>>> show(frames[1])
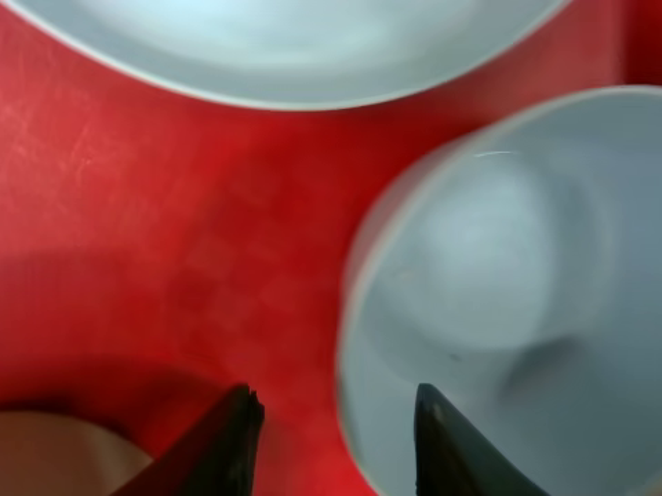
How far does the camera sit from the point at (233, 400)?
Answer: 83 millimetres
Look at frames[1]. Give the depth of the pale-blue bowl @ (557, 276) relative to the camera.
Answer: 146 millimetres
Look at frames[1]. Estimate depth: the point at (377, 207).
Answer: 139 millimetres
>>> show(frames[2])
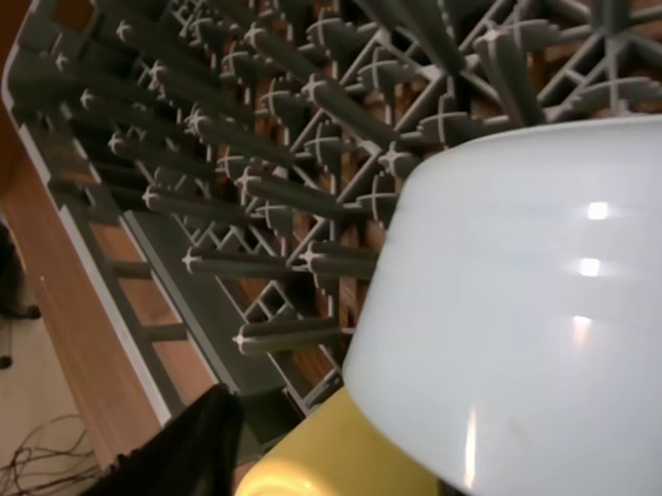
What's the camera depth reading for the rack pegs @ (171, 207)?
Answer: 257 millimetres
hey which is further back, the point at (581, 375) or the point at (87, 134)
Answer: The point at (87, 134)
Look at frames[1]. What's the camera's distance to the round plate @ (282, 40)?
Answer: 117 millimetres
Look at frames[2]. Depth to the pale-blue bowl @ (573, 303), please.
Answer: 69 millimetres
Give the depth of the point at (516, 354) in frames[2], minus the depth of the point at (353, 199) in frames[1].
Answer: -67 millimetres
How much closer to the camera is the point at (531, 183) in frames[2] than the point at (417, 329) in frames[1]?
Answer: 69 millimetres
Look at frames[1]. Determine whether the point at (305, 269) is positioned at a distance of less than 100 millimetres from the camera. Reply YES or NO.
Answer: NO
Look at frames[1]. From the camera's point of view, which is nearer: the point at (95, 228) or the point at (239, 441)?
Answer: The point at (239, 441)
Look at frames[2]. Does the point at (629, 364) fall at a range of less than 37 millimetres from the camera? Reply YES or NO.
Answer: NO
